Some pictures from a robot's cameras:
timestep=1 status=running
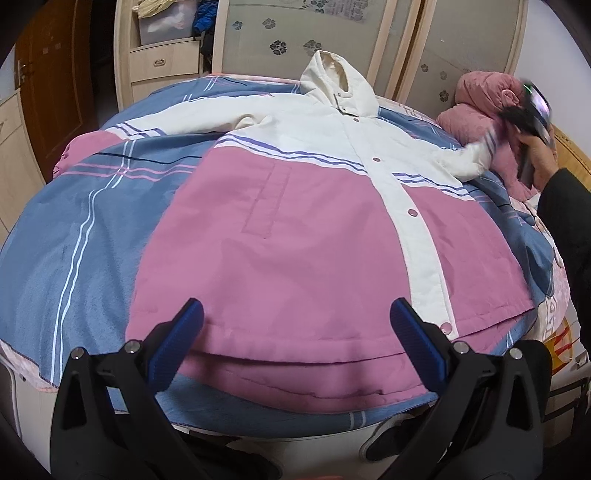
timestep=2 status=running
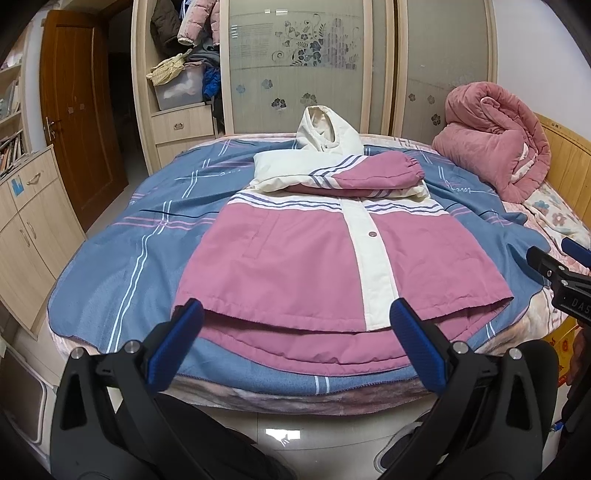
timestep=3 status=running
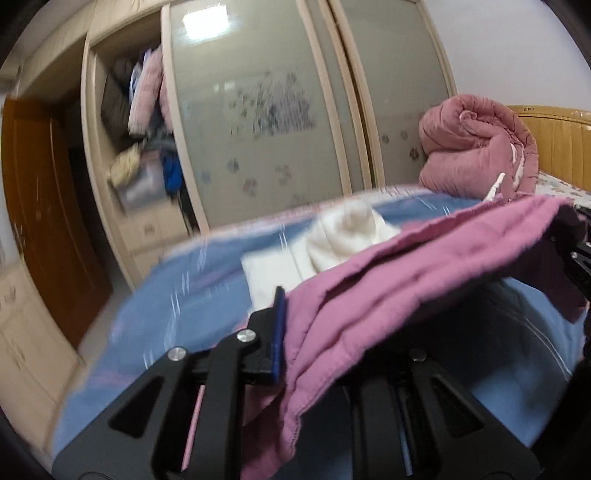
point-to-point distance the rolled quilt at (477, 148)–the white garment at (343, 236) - 88.7 cm
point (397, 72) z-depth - 98.5 cm
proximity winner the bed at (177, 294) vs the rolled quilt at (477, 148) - the bed
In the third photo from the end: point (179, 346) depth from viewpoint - 8.0 cm
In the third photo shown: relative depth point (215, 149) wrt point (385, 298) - 89.7 cm
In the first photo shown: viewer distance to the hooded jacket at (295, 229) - 21.0 cm
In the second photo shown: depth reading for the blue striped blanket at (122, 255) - 34.6 cm
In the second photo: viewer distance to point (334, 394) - 24.3 cm
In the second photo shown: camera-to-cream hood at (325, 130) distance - 76.5 cm
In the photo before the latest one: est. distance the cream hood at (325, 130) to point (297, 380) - 77.8 cm
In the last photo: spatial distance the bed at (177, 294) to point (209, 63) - 104.4 cm
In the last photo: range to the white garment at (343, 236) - 35.4 cm
